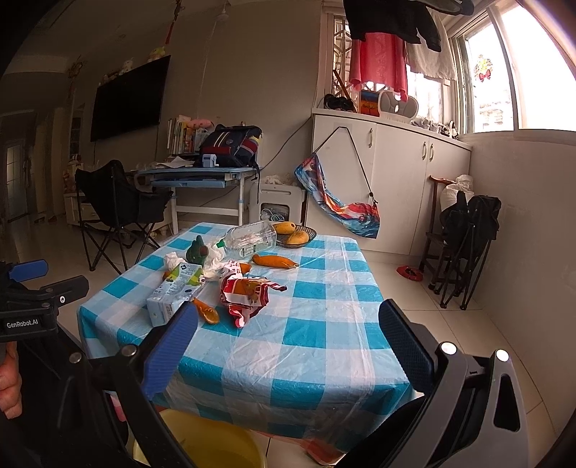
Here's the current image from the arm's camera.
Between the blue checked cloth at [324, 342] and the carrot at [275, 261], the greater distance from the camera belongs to the carrot.
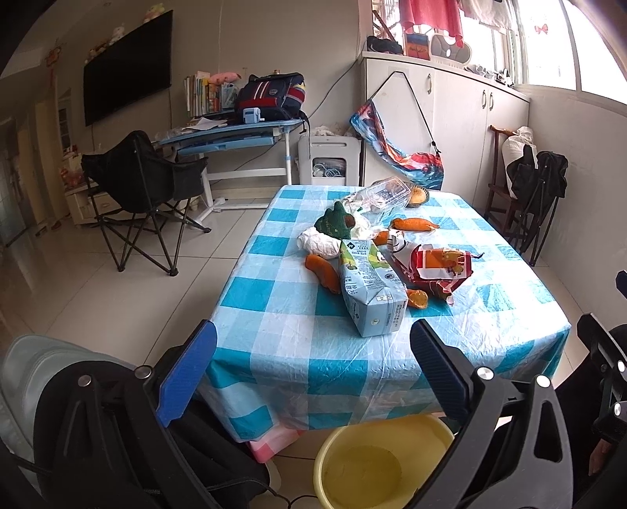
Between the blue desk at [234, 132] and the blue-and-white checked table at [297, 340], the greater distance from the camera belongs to the blue desk.
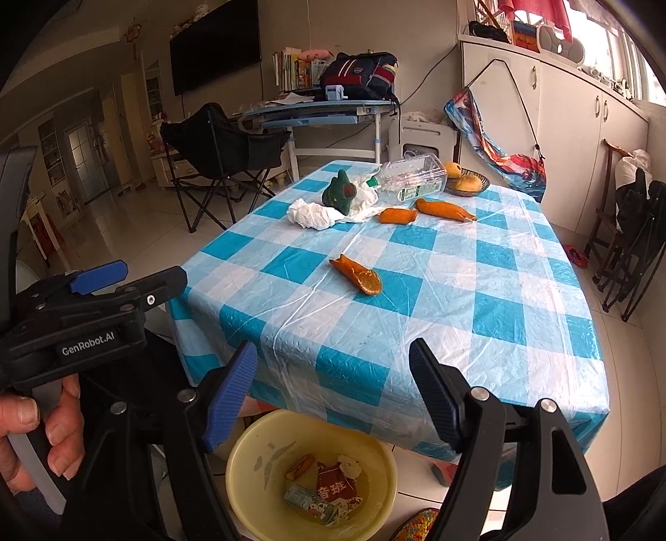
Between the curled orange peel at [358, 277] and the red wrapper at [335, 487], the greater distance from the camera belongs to the red wrapper.
